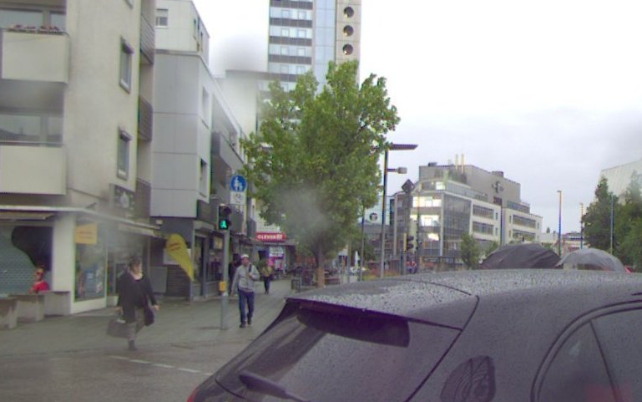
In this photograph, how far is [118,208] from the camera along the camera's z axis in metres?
28.1

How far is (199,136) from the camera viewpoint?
1340 inches

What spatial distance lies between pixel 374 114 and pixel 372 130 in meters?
0.89

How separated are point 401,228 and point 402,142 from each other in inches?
189

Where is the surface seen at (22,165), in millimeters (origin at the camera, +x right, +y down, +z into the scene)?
(-7356, -791, 22118)

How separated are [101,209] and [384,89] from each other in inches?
477

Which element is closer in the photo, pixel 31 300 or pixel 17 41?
pixel 31 300

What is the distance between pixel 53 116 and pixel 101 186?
2.38 meters

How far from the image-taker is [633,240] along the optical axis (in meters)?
66.0

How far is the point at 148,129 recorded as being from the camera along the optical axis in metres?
32.5

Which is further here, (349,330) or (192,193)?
(192,193)

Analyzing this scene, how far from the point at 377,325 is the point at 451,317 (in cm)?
28

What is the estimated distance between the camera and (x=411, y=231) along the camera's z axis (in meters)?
28.9

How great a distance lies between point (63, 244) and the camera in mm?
22371

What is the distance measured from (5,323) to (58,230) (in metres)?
5.06

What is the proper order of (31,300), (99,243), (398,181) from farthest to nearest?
(398,181) → (99,243) → (31,300)

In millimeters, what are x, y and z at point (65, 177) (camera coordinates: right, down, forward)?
(-6435, -523, 22474)

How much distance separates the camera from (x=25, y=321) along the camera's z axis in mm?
19229

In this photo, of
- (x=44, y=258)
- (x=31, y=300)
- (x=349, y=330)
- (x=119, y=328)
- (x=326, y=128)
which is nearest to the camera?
(x=349, y=330)

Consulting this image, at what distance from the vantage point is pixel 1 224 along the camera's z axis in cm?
2243

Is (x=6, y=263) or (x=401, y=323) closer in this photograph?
(x=401, y=323)

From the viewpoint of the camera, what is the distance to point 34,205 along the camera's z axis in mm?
22390

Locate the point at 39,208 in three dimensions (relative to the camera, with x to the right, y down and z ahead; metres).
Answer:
(-6.98, 0.23, 22.13)
